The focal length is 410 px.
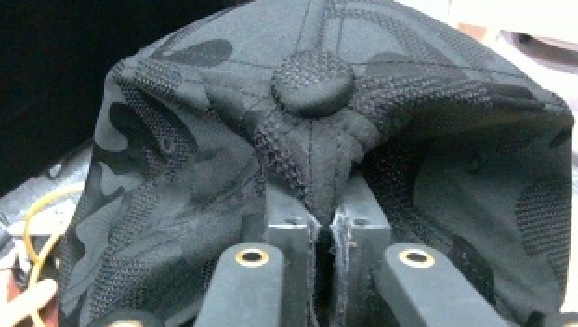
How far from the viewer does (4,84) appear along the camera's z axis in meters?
1.260

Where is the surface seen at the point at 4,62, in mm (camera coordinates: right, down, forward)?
(-894, -319, 1231)

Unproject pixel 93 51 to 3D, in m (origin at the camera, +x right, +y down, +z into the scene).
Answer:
(-0.694, -0.400, 1.408)

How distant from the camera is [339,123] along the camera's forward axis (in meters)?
0.090

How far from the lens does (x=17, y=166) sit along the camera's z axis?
1.419 meters

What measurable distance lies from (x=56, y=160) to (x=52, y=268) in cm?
125.7

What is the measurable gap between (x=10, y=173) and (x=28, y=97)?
29.9cm

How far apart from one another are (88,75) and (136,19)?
27.0 centimetres

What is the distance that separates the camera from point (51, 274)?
427 millimetres

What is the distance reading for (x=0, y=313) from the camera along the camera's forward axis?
1.310 ft

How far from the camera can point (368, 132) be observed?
8.9 centimetres

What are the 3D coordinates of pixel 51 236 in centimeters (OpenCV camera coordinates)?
(-25.3, 7.8, 41.7)

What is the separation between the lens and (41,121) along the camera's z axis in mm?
1399

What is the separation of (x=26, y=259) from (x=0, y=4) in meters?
1.095

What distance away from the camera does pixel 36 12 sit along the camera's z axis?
1228 mm

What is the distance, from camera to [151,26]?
1.518m
